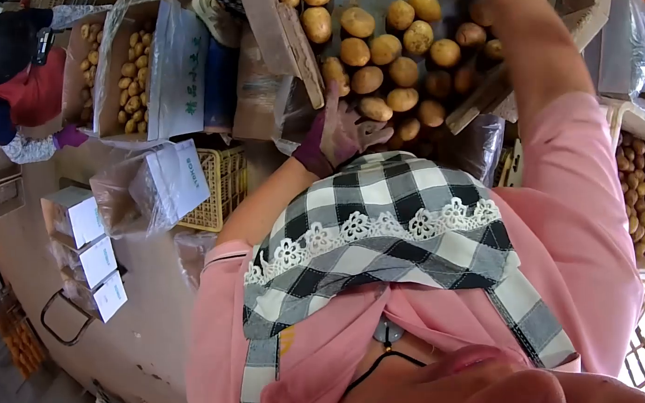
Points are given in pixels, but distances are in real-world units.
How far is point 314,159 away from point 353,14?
0.731 feet

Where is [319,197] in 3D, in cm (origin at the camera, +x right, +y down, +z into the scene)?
(-0.3, -0.3, 26.5)

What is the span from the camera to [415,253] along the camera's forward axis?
7.46 inches

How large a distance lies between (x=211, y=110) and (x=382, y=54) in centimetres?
70.6

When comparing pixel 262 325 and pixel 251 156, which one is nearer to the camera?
pixel 262 325

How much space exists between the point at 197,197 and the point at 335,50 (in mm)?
825

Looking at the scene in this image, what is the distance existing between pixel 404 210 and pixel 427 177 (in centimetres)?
3.7

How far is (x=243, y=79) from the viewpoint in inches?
32.02

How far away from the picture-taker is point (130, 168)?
2.673 ft

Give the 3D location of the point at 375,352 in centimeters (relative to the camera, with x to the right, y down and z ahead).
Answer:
(3.3, 10.1, 17.2)

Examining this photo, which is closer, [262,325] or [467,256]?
[467,256]

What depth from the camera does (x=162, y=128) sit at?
0.69 meters

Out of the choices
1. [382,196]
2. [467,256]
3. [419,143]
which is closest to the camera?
[467,256]

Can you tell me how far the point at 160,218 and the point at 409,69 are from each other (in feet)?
2.68

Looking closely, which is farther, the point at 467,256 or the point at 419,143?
the point at 419,143

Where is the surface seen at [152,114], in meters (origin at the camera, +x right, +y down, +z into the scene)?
(-0.451, -0.216, 0.635)

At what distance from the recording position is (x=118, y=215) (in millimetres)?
942

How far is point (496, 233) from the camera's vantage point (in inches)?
7.15

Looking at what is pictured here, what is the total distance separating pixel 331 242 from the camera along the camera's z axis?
8.65 inches

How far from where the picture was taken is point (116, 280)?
1528 millimetres

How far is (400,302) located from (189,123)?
863 mm

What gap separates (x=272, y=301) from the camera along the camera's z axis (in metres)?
0.21

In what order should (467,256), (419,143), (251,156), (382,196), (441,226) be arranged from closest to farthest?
(467,256)
(441,226)
(382,196)
(419,143)
(251,156)
